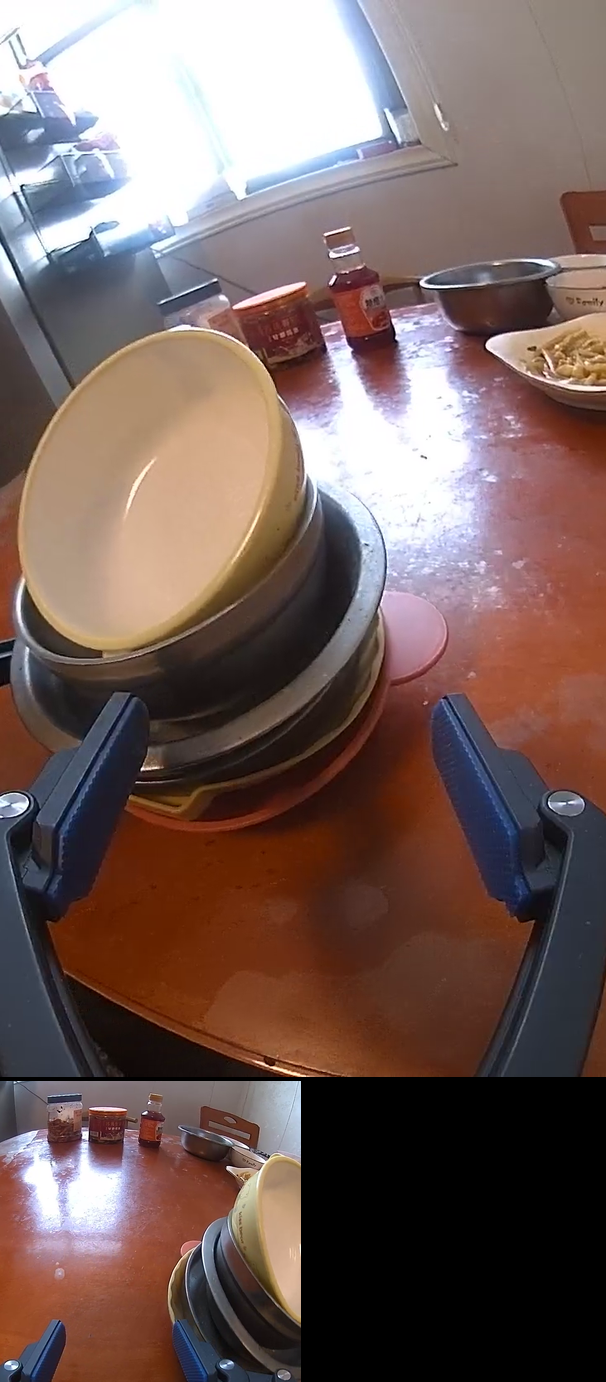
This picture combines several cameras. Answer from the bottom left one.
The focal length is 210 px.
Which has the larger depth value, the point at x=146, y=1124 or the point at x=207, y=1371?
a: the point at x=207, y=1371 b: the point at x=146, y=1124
b
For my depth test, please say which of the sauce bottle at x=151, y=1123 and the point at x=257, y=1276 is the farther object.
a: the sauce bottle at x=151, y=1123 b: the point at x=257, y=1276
a
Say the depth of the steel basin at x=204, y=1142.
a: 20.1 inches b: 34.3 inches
a
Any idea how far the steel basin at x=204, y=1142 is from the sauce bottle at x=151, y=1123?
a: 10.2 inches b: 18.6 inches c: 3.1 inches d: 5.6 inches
d
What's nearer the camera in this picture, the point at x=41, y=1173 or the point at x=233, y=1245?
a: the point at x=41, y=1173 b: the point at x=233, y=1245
b
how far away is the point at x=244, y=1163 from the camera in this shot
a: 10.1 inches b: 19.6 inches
b
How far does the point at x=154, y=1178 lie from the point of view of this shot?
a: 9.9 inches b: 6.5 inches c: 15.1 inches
c
